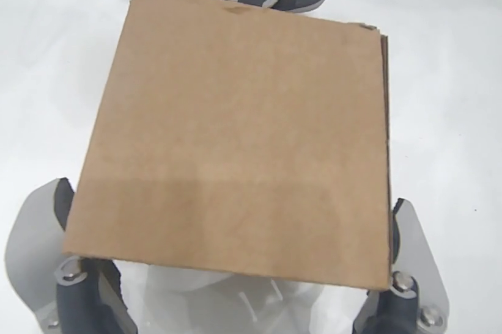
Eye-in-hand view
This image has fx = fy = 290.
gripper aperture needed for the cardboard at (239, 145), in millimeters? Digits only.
80

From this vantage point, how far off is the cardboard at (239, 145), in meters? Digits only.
0.076

